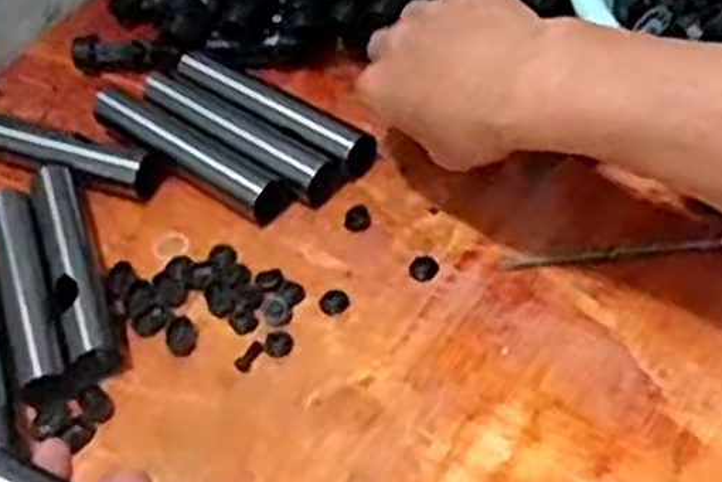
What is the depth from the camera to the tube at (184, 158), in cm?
61.9
